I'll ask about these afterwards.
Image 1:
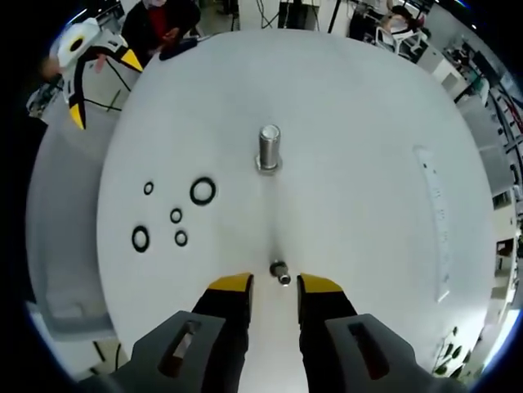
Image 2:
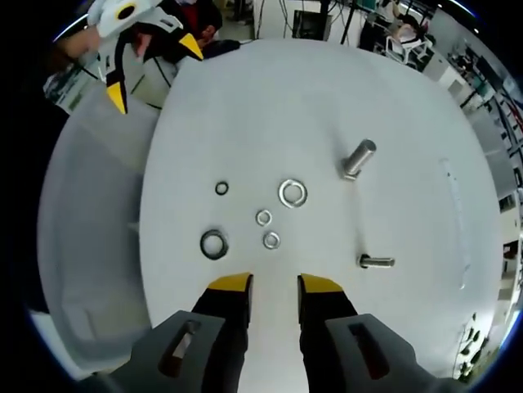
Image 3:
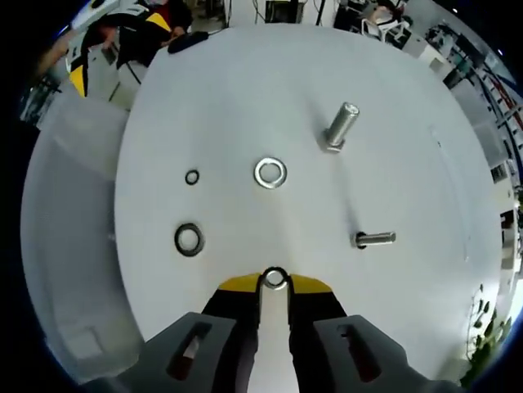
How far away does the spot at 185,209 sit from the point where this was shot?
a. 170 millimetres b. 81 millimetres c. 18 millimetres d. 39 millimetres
a
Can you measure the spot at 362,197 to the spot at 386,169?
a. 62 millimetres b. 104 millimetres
a
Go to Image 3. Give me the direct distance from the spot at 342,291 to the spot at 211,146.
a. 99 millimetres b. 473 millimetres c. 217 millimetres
c
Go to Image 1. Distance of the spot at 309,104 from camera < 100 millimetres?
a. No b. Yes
a
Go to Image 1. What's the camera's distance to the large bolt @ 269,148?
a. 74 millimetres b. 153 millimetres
b
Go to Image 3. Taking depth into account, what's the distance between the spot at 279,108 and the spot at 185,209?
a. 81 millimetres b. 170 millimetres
b
